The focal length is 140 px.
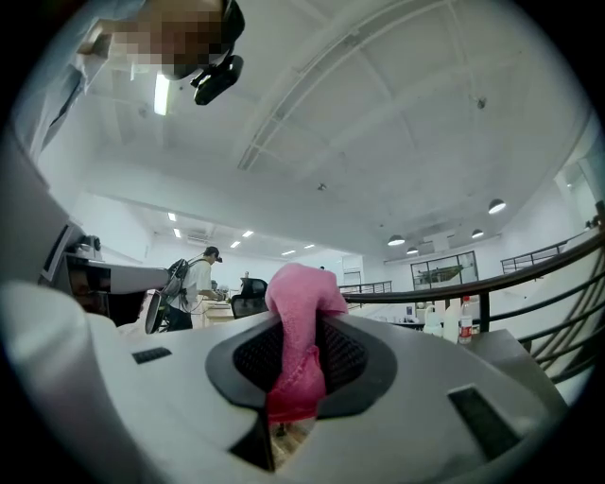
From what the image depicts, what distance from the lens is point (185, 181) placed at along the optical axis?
2087 millimetres

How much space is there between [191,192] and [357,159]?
3.352 m

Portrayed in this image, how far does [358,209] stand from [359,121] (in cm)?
287.4

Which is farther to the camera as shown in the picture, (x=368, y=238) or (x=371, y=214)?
(x=368, y=238)

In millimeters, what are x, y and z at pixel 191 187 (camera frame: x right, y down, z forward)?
(-2077, -966, 2143)

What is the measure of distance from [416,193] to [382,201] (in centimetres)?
106.0

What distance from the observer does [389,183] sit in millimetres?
3306

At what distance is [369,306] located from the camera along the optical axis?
16.277 feet

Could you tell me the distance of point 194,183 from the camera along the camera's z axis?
2.175 m

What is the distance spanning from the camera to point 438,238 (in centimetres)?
452.2

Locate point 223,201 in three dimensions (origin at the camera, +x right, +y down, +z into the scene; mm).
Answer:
(-1541, -731, 2468)

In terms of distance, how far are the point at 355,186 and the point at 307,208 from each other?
1412mm

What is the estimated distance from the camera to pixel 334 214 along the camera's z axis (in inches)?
166.32

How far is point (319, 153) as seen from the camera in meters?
2.634

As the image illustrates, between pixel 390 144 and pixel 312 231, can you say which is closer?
pixel 390 144

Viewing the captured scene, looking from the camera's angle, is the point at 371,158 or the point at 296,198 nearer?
the point at 371,158

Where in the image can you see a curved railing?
(521, 275)

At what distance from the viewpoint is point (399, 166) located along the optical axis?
2.763 m
